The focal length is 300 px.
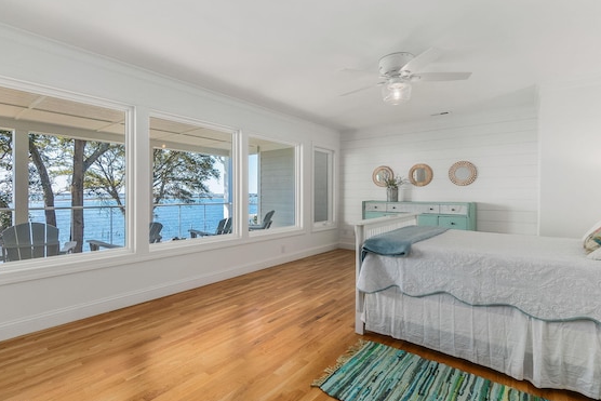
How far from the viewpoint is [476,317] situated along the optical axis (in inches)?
85.1

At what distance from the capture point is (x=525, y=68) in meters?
3.39

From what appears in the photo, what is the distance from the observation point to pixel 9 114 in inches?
133

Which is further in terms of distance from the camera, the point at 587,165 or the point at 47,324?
the point at 587,165

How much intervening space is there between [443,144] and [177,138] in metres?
4.47

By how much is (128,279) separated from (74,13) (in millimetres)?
2437

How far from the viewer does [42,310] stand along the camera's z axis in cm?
252

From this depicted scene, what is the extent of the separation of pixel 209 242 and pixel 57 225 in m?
1.69

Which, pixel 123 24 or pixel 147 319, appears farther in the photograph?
pixel 147 319

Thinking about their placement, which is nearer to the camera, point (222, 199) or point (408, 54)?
point (408, 54)

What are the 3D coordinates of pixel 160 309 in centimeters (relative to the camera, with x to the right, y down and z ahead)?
(-144, 112, 303)

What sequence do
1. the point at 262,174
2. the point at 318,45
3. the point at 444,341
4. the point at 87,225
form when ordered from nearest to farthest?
the point at 444,341 < the point at 318,45 < the point at 87,225 < the point at 262,174

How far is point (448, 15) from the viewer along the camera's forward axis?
92.1 inches

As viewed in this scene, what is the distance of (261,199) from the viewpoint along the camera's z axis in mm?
5639

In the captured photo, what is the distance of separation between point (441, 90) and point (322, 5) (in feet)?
8.19

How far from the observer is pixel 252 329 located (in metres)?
2.65

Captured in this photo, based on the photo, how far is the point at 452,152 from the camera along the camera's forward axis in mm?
5394

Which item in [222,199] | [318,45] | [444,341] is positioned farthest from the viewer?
[222,199]

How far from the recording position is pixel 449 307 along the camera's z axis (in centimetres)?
226

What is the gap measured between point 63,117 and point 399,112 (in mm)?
4807

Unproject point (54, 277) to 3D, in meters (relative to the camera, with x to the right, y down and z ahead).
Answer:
(-2.21, 0.69, 2.59)

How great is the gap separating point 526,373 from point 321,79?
318 centimetres

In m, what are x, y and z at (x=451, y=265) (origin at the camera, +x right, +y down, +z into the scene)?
(1.06, 0.46, 2.23)
